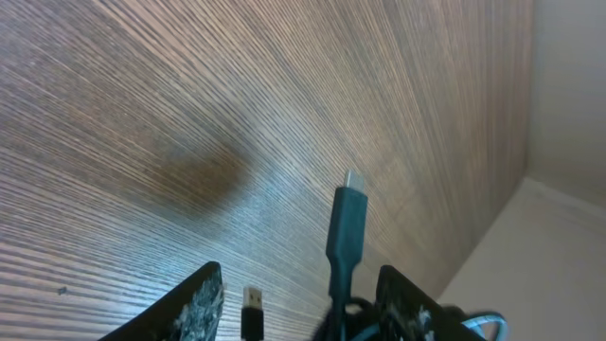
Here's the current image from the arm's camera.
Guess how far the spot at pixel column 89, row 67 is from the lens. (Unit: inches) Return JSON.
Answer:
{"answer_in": 5.9}
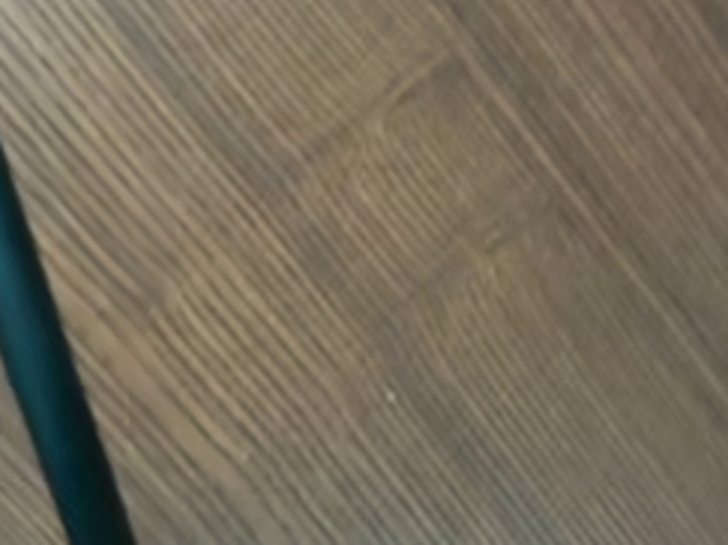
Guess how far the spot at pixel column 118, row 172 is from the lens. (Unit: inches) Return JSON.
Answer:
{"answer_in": 7.2}
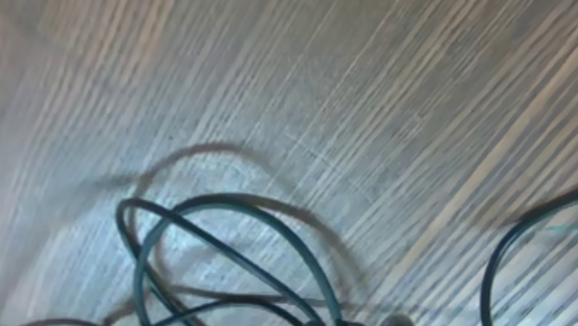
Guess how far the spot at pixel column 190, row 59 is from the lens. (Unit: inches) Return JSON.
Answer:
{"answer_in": 8.1}
